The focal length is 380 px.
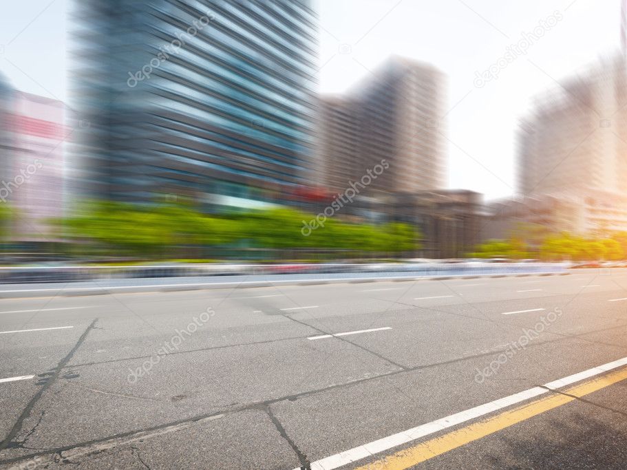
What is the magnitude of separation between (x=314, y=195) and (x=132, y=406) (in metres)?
48.8

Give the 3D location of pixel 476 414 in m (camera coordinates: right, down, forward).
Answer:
(1.45, 1.60, 3.42)

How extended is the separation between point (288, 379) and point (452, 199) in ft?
228

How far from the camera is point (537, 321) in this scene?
26.8 feet

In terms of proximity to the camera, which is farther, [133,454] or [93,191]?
[93,191]

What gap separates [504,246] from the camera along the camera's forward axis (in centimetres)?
5583

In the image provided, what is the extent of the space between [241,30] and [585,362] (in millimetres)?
69876

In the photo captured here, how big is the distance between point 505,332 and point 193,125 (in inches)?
2251

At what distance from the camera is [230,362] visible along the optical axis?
195 inches

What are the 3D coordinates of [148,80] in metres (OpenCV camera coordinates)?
(-22.90, -21.46, 52.38)

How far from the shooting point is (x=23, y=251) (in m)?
25.5

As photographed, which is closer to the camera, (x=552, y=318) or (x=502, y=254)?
(x=552, y=318)

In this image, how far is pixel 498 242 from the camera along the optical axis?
192 feet

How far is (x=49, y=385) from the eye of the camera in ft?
13.4

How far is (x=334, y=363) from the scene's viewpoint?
16.1 feet

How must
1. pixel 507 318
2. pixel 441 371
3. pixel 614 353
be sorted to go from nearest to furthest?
1. pixel 441 371
2. pixel 614 353
3. pixel 507 318

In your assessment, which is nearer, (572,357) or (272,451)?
(272,451)

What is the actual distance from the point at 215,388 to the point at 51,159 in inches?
1732

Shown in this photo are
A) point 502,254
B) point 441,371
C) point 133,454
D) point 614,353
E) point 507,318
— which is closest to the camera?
point 133,454

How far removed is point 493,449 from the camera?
2.88 m

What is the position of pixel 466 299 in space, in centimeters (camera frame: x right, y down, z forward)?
(474, 201, 1190)

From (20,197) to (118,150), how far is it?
73.0 ft

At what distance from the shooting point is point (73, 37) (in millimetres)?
54363
